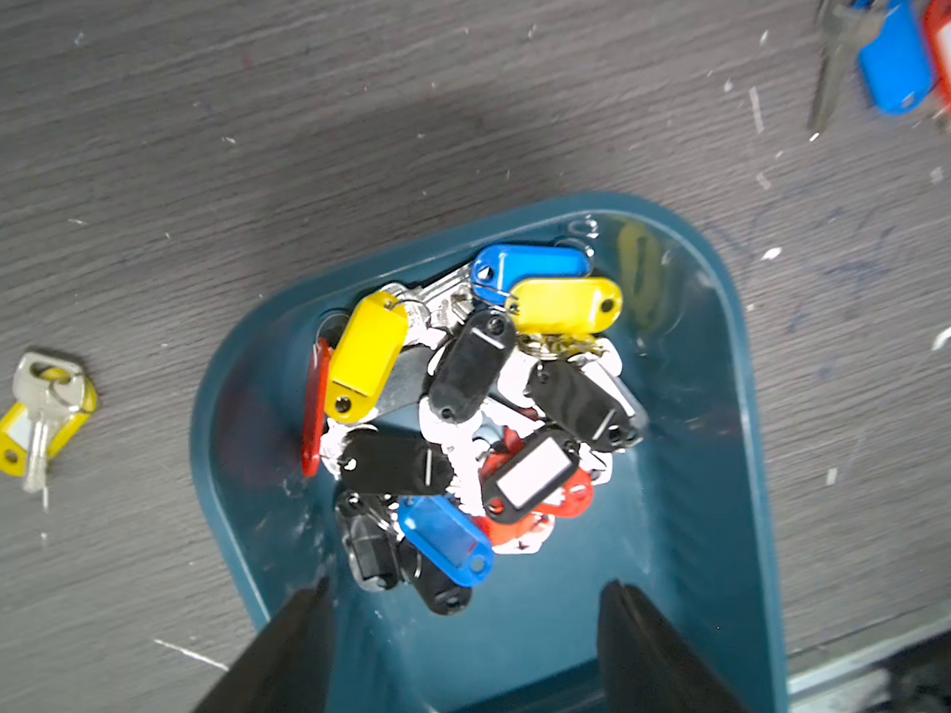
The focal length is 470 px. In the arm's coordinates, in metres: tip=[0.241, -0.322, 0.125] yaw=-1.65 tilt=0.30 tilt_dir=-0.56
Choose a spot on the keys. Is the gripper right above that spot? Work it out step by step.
Keys: pixel (466, 406)
Spot straight below the gripper: (420, 442)
Gap right in the image: about 0.018 m
Gap up in the image: about 0.013 m
Image right, in the arm's axes = (cos(yaw), sin(yaw)) = (cos(-1.65), sin(-1.65)) = (-0.079, -0.997)
Image up, in the arm's axes = (-sin(yaw), cos(yaw)) = (0.997, -0.079)
Move = gap right * image right + gap up * image up = 0.018 * (-0.079, -0.997) + 0.013 * (0.997, -0.079) = (0.012, -0.019) m
New position = tip + move = (0.241, -0.322) + (0.012, -0.019) = (0.253, -0.341) m
Distance to move = sqrt(0.012^2 + (-0.019)^2) = 0.022 m
Lined up (within 0.02 m)? 0.022 >= 0.02, so no
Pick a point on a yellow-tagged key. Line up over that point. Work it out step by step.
Yellow-tagged key: pixel (41, 418)
Spot straight below the gripper: (420, 442)
Gap right in the image: about -0.144 m
Gap up in the image: about 0.011 m
Image right, in the arm's axes = (cos(yaw), sin(yaw)) = (cos(-1.65), sin(-1.65)) = (-0.079, -0.997)
Image up, in the arm's axes = (-sin(yaw), cos(yaw)) = (0.997, -0.079)
Move = gap right * image right + gap up * image up = -0.144 * (-0.079, -0.997) + 0.011 * (0.997, -0.079) = (0.022, 0.143) m
New position = tip + move = (0.241, -0.322) + (0.022, 0.143) = (0.263, -0.179) m
Distance to move = sqrt(0.022^2 + 0.143^2) = 0.145 m
Lined up before the move (within 0.02 m)? 0.145 >= 0.02, so no
